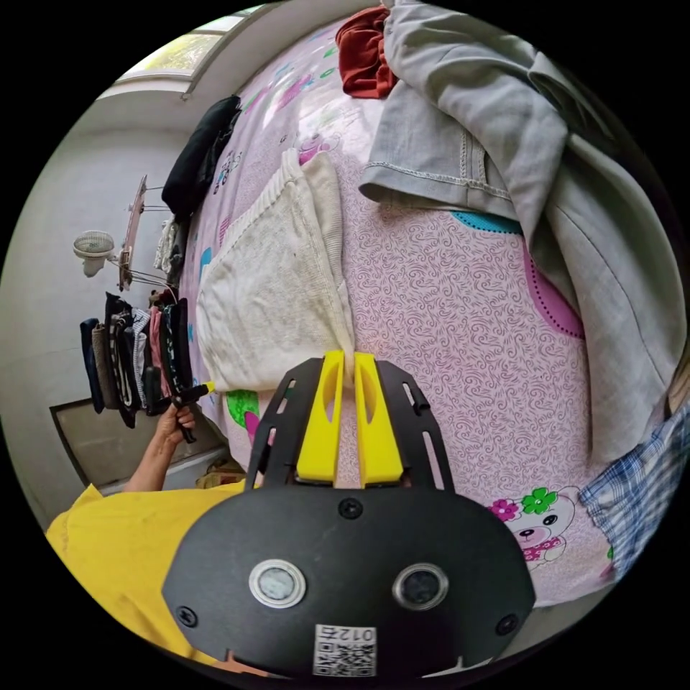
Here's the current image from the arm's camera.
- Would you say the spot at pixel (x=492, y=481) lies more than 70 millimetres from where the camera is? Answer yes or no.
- Yes
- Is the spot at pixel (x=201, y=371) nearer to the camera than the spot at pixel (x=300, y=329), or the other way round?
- The spot at pixel (x=300, y=329)
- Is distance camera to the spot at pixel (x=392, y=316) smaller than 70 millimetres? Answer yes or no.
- No
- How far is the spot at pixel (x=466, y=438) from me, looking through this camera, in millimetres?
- 133 millimetres
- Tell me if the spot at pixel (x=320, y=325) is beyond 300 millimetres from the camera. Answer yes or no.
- No
